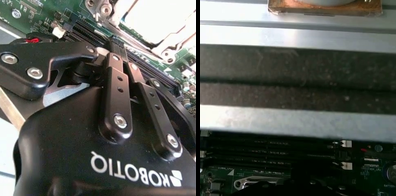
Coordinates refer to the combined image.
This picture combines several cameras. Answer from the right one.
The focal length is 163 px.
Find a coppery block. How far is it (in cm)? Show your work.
Location: (324, 8)
Endpoints: (268, 8), (381, 8)
Size in pixels = 381 − 268 = 113 px
Real size ≈ 15.7 cm
Distance from the camera = focal length × real size / size in pixels = 163 × 15.7 / 113 = 22.6 cm
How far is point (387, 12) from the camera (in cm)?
22.8
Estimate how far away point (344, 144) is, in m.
0.17
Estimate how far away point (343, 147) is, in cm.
16.7
